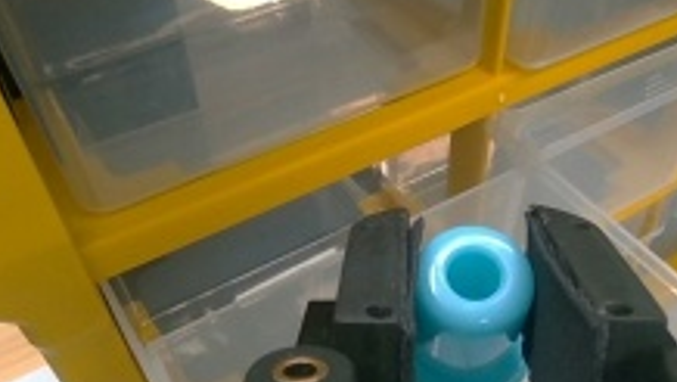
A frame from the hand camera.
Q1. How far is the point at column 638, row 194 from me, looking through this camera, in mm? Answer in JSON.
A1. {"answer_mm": 280}

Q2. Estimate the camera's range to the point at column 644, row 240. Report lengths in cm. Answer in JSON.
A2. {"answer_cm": 30.7}

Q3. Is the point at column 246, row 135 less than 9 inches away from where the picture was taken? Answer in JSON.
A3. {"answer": true}

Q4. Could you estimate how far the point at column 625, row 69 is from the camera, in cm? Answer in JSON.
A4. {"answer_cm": 21.5}

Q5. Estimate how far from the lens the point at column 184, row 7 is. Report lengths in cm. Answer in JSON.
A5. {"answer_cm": 13.8}

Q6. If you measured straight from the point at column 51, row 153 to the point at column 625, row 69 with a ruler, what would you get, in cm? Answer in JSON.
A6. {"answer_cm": 17.1}

